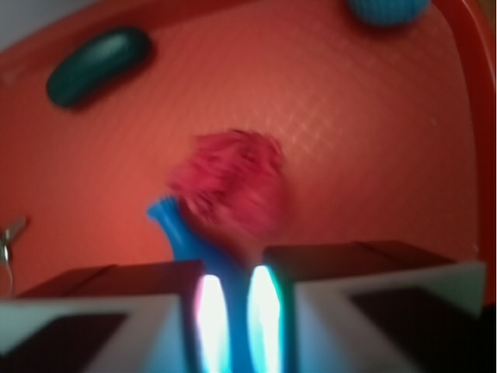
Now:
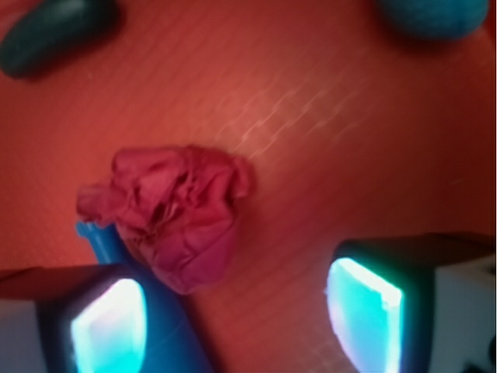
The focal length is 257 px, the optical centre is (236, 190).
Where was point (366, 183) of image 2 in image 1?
[368, 137]
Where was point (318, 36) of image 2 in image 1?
[309, 38]
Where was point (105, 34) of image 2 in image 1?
[142, 64]
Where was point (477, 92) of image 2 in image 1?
[434, 54]
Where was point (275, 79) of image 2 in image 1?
[283, 74]
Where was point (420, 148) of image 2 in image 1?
[402, 103]
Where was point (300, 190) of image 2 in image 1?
[319, 154]
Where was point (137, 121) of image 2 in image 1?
[179, 126]
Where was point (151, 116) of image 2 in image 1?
[190, 121]
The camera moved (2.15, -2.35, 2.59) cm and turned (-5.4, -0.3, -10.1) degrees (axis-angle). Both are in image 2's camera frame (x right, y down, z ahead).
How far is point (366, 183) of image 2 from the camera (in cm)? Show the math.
Same point in image 1: (368, 137)
Lens distortion: small
Corrected for the turn = (368, 137) rotated by (5.4, 0.3, 10.1) degrees = (382, 136)
Disparity in y = 136 − 183 = -47 px
Pixels from centre = 136 − 190 = -54 px
Depth = (focal length × move down − pixels from centre × move ahead) / disparity = (257 × (-2.35) − (-54) × 2.59) / (-47) = (-603.95 − (-139.86)) / (-47) = -464.09 / (-47) = 9.9 cm
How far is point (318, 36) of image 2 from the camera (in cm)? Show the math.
Same point in image 1: (309, 38)
Lens distortion: too large to triangulate
Depth by eye ≈ 9.4 cm
